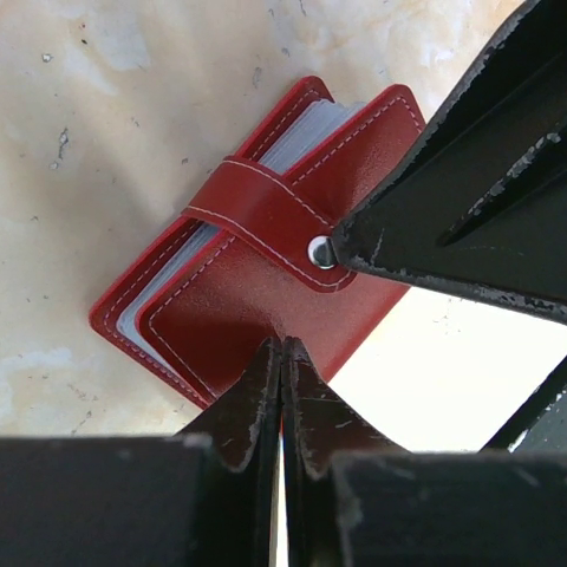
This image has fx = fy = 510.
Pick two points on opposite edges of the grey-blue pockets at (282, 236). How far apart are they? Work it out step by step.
Real size ≈ 7.2 cm
Edge pixels: (211, 173), (378, 323)
Size in pixels = √((378 − 211)² + (323 − 173)²) = 224 px
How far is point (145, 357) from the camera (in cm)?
15.1
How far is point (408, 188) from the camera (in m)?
0.124
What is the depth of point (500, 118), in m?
0.107
